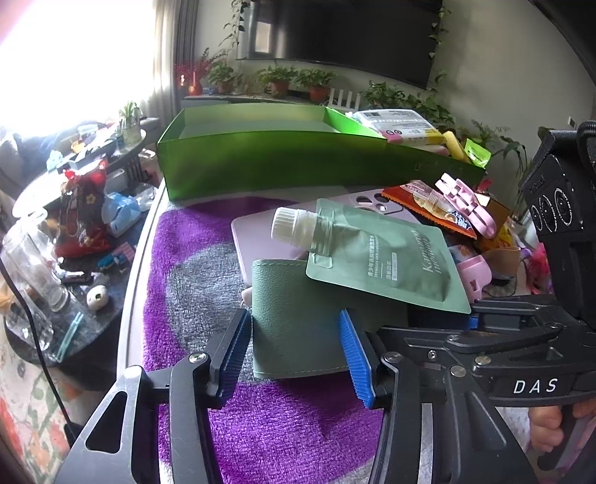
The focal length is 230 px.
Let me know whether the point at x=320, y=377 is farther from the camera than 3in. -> yes
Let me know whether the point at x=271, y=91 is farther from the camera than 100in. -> no
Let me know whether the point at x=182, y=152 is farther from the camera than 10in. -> no
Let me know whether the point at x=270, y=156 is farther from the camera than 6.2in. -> yes
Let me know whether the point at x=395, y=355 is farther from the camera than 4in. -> no
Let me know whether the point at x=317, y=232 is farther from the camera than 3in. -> yes
